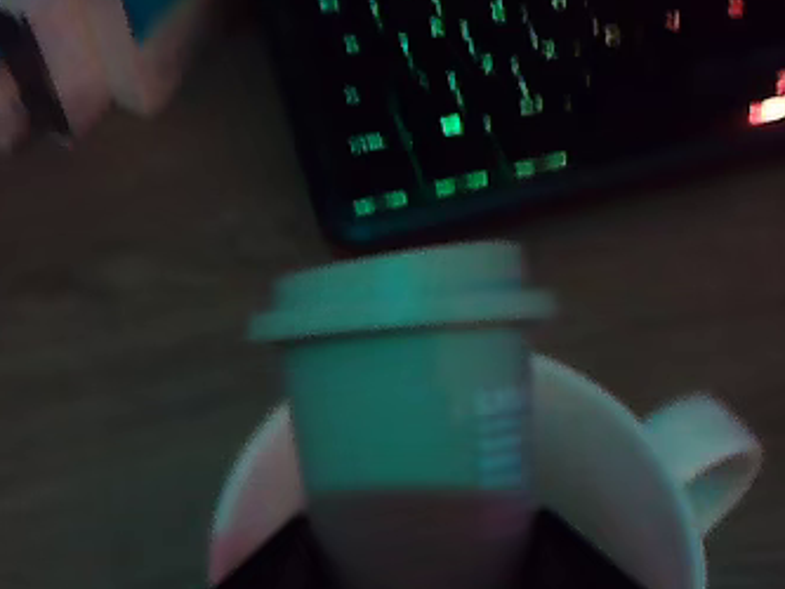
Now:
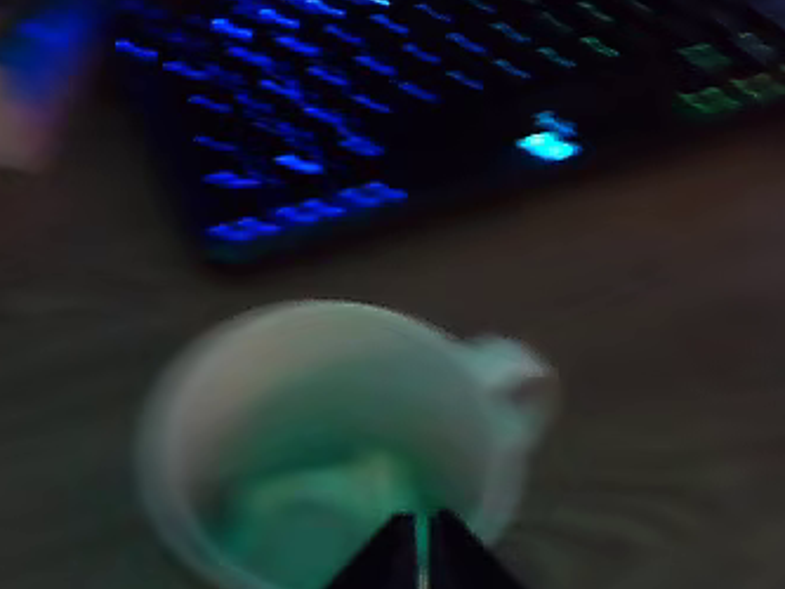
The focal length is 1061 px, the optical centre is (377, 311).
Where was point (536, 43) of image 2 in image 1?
out of view
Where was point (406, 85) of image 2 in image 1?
[601, 28]
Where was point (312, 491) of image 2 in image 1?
hidden
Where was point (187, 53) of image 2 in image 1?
out of view
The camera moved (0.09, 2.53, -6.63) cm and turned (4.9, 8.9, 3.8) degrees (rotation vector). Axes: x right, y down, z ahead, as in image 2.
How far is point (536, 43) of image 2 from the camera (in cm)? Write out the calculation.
Same point in image 1: out of view, so can't triangulate
Estimated depth ≈ 41.4 cm
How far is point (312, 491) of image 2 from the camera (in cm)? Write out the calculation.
Same point in image 1: hidden, so can't triangulate
Estimated depth ≈ 29.5 cm
